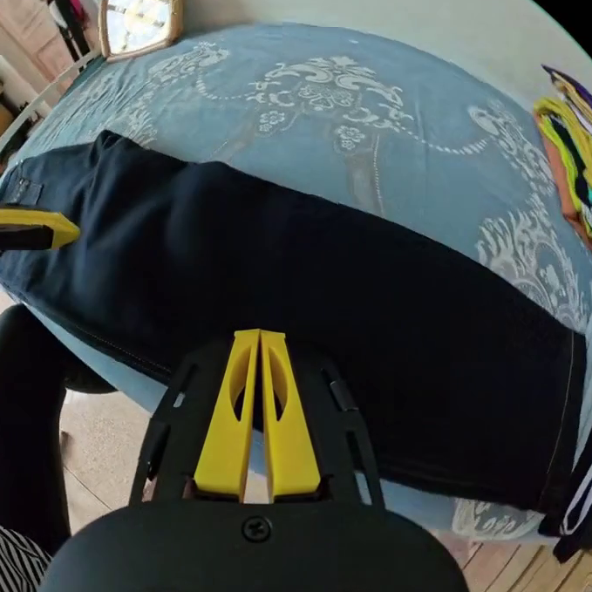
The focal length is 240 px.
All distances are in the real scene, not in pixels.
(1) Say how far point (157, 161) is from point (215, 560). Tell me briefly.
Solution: roughly 402 millimeters
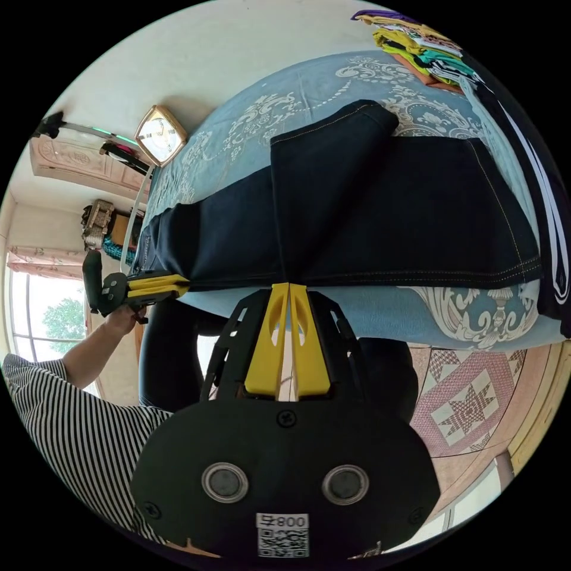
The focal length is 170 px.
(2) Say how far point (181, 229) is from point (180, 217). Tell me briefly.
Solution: roughly 43 millimeters
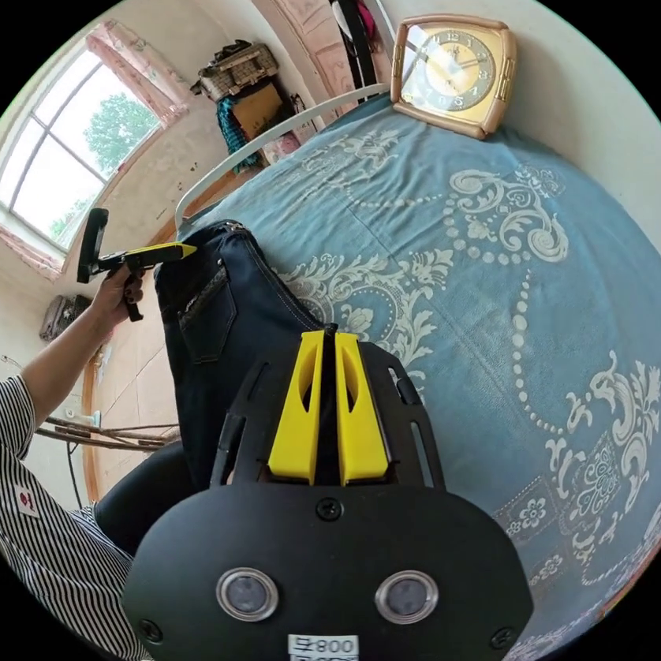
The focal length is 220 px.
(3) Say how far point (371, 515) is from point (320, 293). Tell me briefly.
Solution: roughly 314 millimeters
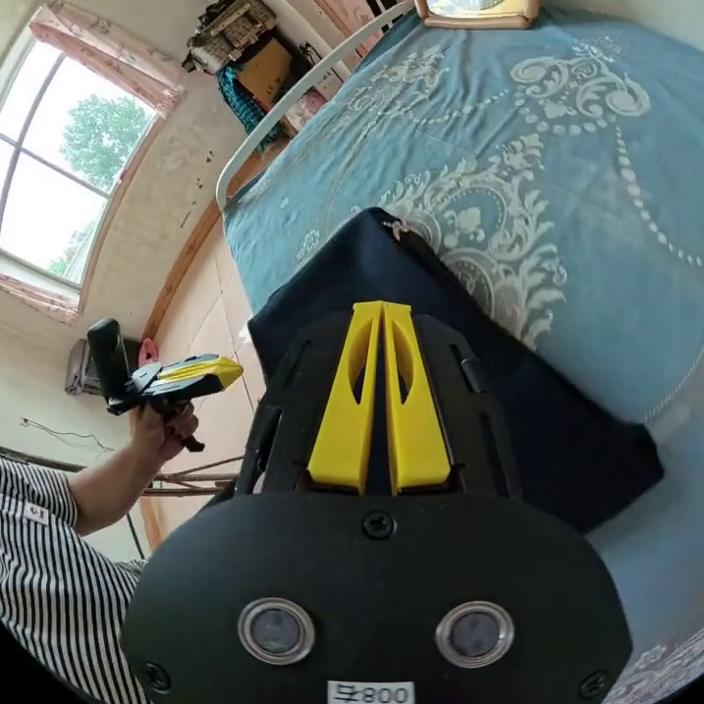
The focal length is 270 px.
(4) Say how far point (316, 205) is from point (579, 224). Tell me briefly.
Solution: roughly 443 millimeters
